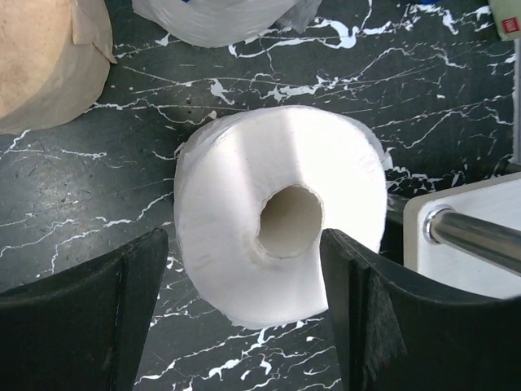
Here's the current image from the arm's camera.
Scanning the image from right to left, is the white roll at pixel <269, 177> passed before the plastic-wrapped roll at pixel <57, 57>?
yes

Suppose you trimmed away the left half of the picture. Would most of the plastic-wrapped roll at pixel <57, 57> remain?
no

